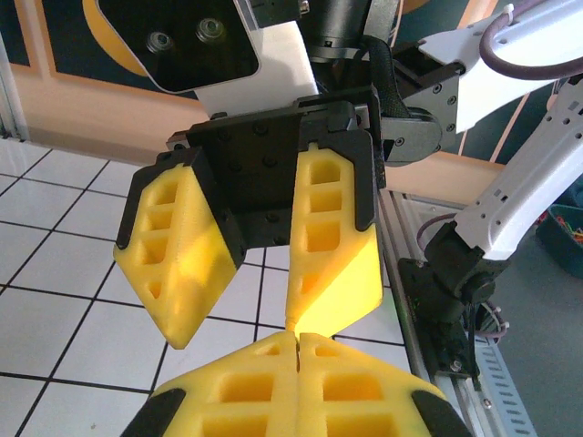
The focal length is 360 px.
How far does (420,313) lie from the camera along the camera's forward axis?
505mm

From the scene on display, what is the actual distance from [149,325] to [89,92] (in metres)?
0.475

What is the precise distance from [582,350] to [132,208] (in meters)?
0.671

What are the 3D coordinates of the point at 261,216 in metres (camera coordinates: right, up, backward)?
(-0.013, 0.002, -0.174)

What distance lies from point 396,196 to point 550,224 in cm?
29.8

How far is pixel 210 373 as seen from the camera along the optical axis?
70mm

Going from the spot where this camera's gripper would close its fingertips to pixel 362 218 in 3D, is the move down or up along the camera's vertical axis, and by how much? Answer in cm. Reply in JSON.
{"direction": "up", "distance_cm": 3.5}

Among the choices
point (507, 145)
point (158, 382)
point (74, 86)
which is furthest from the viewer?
point (507, 145)

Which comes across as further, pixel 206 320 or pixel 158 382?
pixel 206 320

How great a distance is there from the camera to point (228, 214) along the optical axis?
0.167 metres

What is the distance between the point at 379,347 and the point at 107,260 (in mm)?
378

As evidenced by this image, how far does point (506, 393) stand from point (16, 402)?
54.7cm

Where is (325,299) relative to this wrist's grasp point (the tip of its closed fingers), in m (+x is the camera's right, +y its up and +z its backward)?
(0.009, 0.012, -0.008)

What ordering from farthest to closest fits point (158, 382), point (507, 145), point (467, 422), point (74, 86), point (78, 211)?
point (507, 145)
point (74, 86)
point (78, 211)
point (467, 422)
point (158, 382)

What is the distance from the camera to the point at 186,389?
6.5 centimetres

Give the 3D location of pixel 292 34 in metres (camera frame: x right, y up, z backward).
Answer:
(0.001, 0.067, -0.128)

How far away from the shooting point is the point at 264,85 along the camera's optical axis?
14.6 centimetres

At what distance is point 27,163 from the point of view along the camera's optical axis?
596 mm

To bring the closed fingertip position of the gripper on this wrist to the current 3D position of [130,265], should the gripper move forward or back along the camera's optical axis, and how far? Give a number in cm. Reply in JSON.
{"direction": "forward", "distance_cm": 2.6}

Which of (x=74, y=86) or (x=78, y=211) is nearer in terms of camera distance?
(x=78, y=211)

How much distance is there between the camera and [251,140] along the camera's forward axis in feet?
0.495

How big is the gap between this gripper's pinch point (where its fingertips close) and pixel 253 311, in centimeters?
38.7

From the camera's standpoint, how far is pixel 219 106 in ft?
0.515

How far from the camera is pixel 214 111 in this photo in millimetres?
159

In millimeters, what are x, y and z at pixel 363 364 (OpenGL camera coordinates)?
(15, -30, -74)

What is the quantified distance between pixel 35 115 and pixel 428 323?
2.584 ft

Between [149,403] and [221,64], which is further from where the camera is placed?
[221,64]
